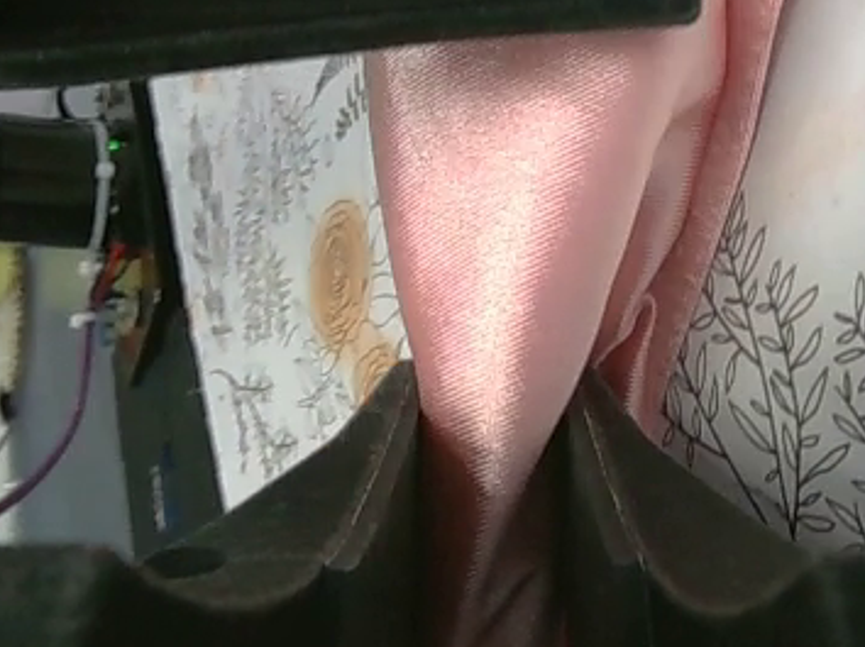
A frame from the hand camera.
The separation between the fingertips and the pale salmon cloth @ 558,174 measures 4.7 cm.
